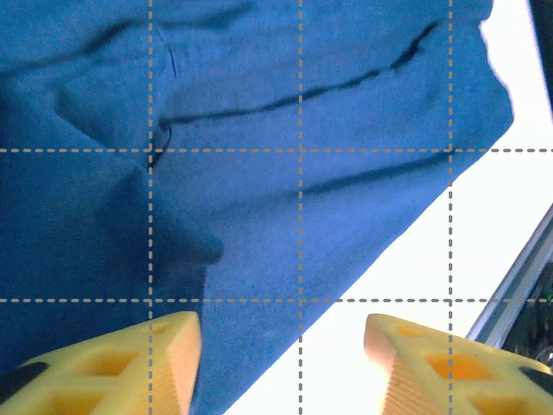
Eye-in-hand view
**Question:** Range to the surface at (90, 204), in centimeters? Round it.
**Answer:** 10

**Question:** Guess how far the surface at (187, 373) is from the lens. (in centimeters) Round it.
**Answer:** 9

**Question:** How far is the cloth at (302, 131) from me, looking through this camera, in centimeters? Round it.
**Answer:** 19

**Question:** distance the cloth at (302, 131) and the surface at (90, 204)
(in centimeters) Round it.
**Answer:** 12

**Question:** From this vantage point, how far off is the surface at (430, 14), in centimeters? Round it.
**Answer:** 29

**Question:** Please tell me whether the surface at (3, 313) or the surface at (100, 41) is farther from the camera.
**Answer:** surface at (100, 41)

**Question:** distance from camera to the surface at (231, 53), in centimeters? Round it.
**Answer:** 16

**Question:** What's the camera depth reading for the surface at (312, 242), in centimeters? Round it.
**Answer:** 19

